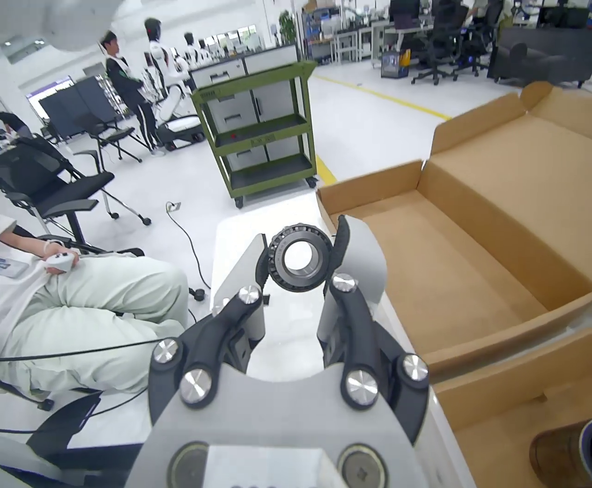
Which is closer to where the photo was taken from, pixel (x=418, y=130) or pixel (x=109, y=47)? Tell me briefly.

Should be pixel (x=418, y=130).

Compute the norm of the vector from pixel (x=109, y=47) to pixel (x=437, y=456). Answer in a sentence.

I get 13.0 ft.

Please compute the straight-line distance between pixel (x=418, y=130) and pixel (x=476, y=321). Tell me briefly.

7.1 ft

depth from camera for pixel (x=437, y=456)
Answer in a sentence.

I'd say 0.5 ft.

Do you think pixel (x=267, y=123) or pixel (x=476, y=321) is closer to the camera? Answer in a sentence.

That's pixel (x=476, y=321).

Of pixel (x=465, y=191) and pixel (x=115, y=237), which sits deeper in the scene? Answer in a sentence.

Pixel (x=115, y=237) lies farther out.

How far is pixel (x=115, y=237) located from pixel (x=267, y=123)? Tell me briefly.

4.7 ft

